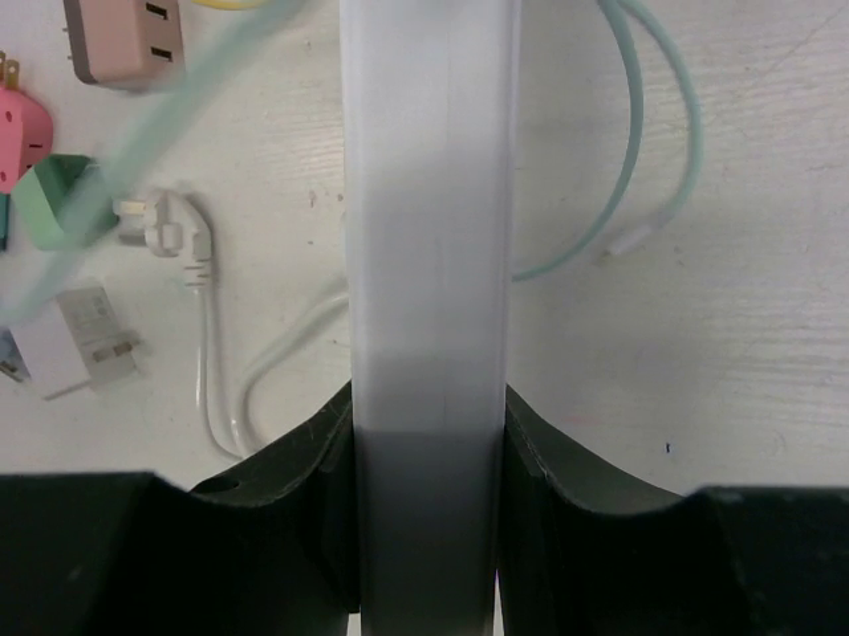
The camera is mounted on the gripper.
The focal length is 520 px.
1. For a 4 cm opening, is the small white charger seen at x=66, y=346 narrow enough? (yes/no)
No.
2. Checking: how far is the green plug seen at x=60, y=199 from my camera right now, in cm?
Maybe 27 cm.
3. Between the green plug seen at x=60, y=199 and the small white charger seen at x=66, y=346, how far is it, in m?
I'd say 0.08 m.
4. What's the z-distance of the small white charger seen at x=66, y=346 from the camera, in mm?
293 mm.
